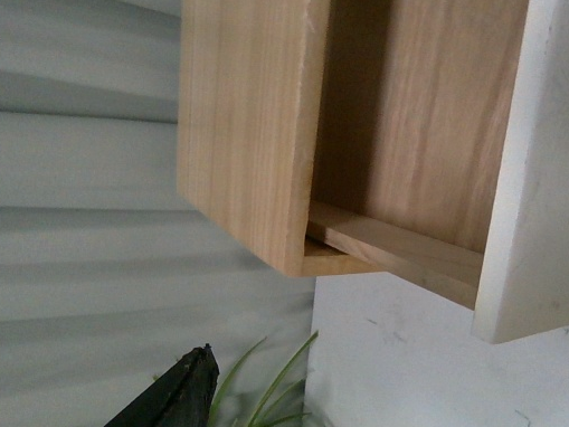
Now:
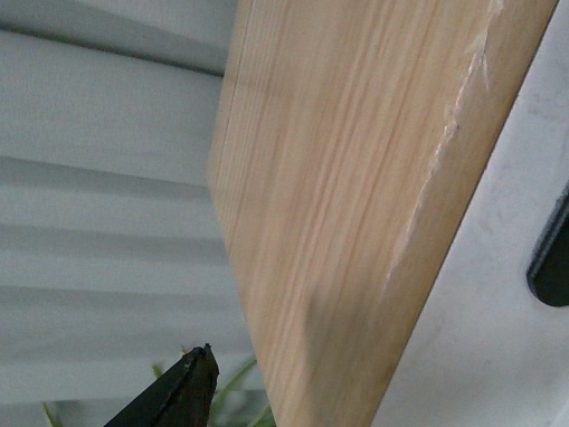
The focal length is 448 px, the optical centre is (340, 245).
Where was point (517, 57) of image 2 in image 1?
[323, 19]
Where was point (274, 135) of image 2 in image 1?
[227, 118]
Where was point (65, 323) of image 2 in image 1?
[72, 350]
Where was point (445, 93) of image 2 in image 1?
[299, 38]
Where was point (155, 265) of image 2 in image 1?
[144, 283]
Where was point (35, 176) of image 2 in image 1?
[39, 220]
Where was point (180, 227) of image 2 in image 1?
[160, 248]
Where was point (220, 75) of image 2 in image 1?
[175, 123]
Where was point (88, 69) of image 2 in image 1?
[77, 130]
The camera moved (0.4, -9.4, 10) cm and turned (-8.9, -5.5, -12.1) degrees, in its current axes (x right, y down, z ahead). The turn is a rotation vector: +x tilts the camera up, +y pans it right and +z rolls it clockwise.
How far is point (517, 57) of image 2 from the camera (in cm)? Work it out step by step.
Match in image 1: (323, 19)
Lens distortion: small
With the camera's turn undone = (323, 19) rotated by (8.9, 5.5, 12.1) degrees = (427, -72)
Disparity in y = -72 − 57 = -129 px
Pixels from centre = -72 − 245 = -317 px
Depth = (focal length × move down − pixels from centre × move ahead) ÷ disparity = (448 × (-9.4) − (-317) × 10) ÷ (-129) = (-4211.2 − (-3170)) ÷ (-129) = -1041.2 ÷ (-129) = 8.1 cm
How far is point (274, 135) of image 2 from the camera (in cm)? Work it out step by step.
Match in image 1: (227, 118)
Lens distortion: small
With the camera's turn undone = (227, 118) rotated by (8.9, 5.5, 12.1) degrees = (304, 24)
Disparity in y = 24 − 135 = -111 px
Pixels from centre = 24 − 245 = -221 px
Depth = (focal length × move down − pixels from centre × move ahead) ÷ disparity = (448 × (-9.4) − (-221) × 10) ÷ (-111) = (-4211.2 − (-2210)) ÷ (-111) = -2001.2 ÷ (-111) = 18.0 cm
